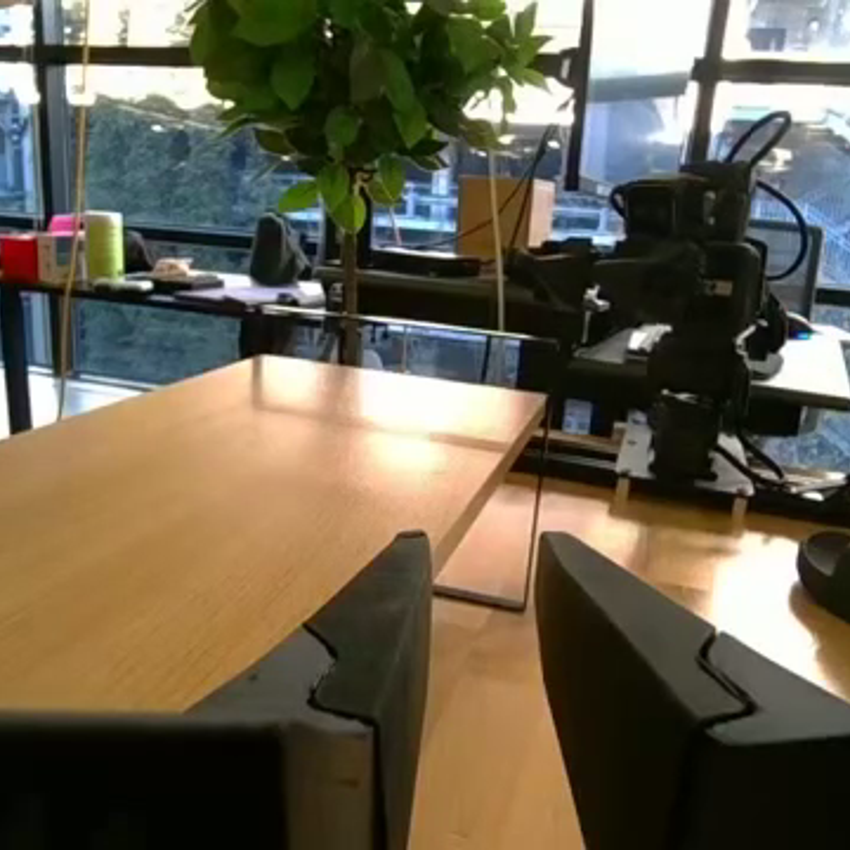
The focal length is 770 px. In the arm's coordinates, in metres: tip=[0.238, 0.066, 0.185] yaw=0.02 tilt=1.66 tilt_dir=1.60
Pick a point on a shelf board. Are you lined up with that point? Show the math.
Shelf board: at (175, 520)
Spot straight below the gripper: below the image
Gap right in the image ≈ -0.086 m
Gap up in the image ≈ 0.136 m
Image right, in the arm's axes = (cos(yaw), sin(yaw)) = (cos(0.02), sin(0.02)) = (1.000, 0.020)
Image up, in the arm's axes = (-sin(yaw), cos(yaw)) = (-0.020, 1.000)
Move = gap right × image right + gap up × image up = -0.086 × (1.000, 0.020) + 0.136 × (-0.020, 1.000) = (-0.089, 0.134) m
New position = tip + move = (0.238, 0.066) + (-0.089, 0.134) = (0.149, 0.200) m
Length of the move = √((-0.089)² + 0.134²) = 0.161 m
Lined up (within 0.02 m)? 0.161 ≥ 0.02, so no
